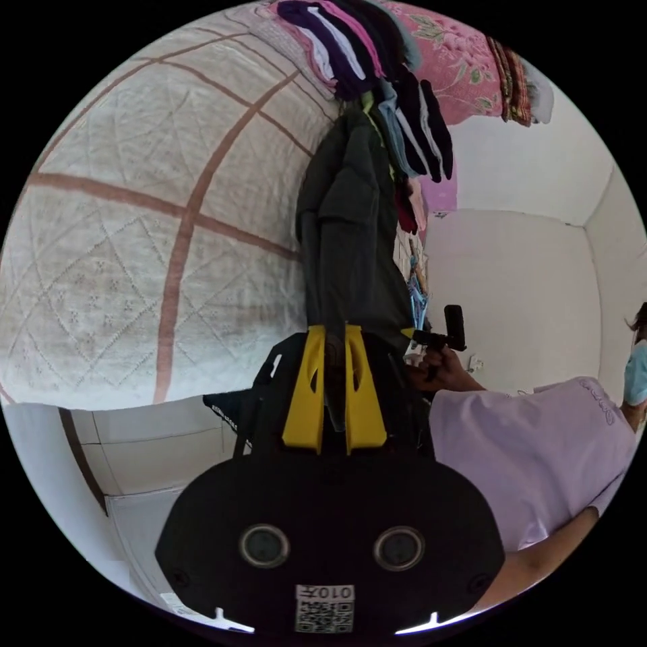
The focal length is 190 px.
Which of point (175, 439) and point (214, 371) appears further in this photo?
point (175, 439)

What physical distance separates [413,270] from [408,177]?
2.040 feet

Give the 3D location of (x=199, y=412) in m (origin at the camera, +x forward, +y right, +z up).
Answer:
(0.900, -0.740, -0.484)

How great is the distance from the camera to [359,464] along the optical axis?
0.161ft

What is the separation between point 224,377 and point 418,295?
3.885ft

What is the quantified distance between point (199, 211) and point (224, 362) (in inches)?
6.19

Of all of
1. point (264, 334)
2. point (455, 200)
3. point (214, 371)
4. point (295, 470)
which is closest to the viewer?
point (295, 470)

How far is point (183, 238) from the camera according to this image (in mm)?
130

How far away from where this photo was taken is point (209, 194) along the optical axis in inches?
5.68

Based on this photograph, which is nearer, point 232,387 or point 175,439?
point 232,387

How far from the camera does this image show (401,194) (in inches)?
27.02

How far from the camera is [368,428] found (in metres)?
0.07

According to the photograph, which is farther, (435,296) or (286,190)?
(435,296)

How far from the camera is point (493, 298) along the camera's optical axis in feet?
5.08

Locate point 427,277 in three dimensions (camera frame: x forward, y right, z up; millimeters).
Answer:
(1986, 1193, 619)

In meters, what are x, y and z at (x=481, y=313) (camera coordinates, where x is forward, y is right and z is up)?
(1.625, 1.677, 0.184)

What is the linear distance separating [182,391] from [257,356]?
97mm

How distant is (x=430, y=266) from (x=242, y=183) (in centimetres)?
232.7

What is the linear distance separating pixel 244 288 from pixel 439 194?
2474 mm

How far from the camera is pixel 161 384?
13.3 centimetres

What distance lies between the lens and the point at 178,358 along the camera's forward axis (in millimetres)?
139

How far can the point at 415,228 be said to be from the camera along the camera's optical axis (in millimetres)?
911

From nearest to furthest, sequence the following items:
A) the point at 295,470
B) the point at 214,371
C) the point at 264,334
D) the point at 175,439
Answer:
the point at 295,470 → the point at 214,371 → the point at 264,334 → the point at 175,439
